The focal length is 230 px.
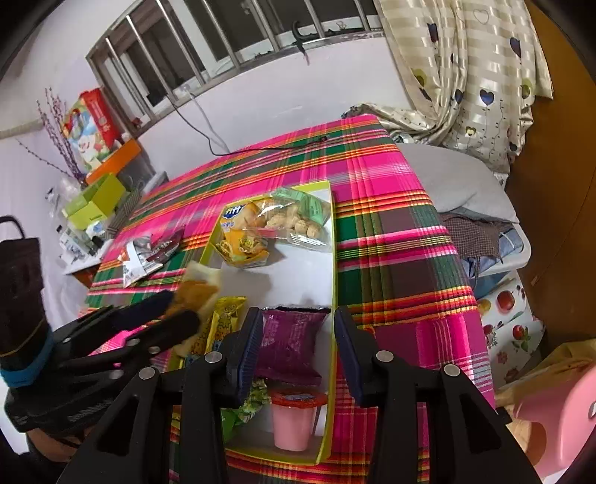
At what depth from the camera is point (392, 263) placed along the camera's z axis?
206mm

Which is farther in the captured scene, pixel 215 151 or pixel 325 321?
pixel 215 151

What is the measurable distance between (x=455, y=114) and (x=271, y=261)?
2.194 feet

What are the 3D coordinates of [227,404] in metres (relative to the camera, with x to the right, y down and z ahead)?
(-0.024, 0.051, 0.063)

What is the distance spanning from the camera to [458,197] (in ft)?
1.55

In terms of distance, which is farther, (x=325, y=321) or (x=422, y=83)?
(x=422, y=83)

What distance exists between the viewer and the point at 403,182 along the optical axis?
27.2 centimetres

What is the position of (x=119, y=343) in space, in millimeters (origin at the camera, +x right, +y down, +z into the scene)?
(-286, 144, 264)

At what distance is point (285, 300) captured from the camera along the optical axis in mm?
219

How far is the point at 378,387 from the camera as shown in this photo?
0.07 meters

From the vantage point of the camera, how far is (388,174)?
292mm

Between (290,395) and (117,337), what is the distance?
12.82 inches

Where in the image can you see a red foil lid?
[300, 397]

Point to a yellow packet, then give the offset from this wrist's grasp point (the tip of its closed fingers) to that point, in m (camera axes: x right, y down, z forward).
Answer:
(241, 238), offset (-0.055, -0.051, 0.089)

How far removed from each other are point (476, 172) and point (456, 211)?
0.17 m

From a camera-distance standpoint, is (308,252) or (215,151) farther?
(215,151)

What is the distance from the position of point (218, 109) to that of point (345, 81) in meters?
0.43

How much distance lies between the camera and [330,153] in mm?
381

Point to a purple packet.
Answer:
(292, 342)

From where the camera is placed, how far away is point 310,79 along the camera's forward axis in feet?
1.81
